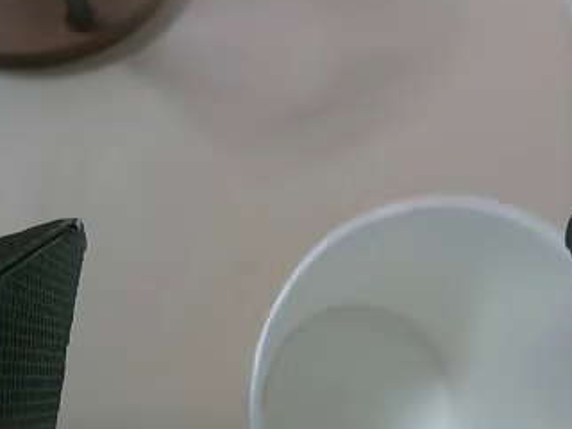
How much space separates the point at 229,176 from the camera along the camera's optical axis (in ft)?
0.696

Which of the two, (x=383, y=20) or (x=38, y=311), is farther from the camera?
(x=383, y=20)

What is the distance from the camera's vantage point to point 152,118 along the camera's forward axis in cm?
21.3

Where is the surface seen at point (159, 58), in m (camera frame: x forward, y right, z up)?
(0.218, -0.040, 0.049)

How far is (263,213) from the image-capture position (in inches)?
8.30

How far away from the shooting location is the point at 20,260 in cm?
8.0

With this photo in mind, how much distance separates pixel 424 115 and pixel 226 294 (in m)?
0.086

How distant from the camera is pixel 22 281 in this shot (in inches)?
3.08

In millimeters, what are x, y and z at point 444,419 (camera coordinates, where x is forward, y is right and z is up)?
(205, 45, -58)

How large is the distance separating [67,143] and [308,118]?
7.4cm

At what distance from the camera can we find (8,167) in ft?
0.668

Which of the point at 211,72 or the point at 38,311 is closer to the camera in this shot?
the point at 38,311

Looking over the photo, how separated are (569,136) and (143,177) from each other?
13.9 cm

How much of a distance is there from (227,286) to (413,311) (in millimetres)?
54

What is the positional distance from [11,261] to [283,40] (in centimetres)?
16.2

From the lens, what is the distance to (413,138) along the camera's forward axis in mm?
224

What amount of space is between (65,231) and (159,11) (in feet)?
0.467

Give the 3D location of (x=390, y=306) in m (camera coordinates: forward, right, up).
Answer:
(0.208, 0.030, -0.026)

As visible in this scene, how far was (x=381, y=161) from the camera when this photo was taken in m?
0.221

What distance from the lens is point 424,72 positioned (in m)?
0.231
